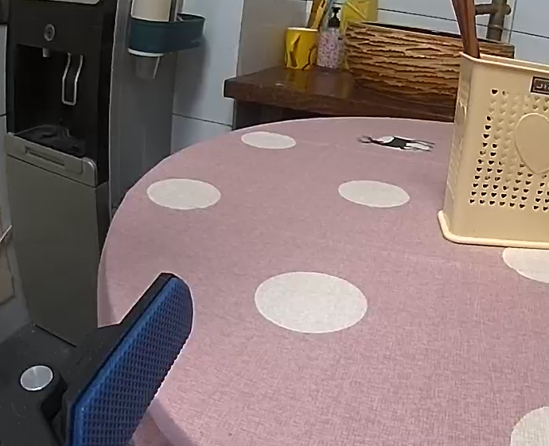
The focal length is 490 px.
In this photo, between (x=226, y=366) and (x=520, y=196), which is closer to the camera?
(x=226, y=366)

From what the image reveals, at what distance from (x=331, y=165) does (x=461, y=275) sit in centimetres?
24.5

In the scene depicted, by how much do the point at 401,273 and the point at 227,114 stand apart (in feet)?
2.692

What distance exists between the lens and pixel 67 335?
1183mm

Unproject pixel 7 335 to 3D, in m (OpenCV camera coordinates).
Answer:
(-0.740, 0.329, 1.172)

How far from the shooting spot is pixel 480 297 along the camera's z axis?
1.030 feet

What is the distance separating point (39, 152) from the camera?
3.207ft

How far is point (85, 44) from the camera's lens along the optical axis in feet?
2.771

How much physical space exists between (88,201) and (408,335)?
32.83 inches

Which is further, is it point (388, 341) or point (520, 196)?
point (520, 196)

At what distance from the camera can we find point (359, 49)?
3.087ft

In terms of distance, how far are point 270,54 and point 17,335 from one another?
102.9 centimetres

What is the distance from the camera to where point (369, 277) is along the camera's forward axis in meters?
0.339

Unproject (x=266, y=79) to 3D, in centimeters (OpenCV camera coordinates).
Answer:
(-2.3, -30.8, 102.9)

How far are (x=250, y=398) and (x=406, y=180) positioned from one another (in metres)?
0.358

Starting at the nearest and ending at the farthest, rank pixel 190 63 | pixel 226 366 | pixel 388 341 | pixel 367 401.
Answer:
pixel 367 401 < pixel 226 366 < pixel 388 341 < pixel 190 63

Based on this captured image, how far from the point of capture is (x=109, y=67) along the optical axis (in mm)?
871

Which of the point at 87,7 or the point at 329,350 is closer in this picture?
the point at 329,350

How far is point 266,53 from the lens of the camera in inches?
44.89

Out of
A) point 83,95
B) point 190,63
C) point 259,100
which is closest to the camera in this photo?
point 83,95

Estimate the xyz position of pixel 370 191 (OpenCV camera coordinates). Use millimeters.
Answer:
(97, -32, 490)

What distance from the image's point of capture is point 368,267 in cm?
35.1

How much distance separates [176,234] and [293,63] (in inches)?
36.54
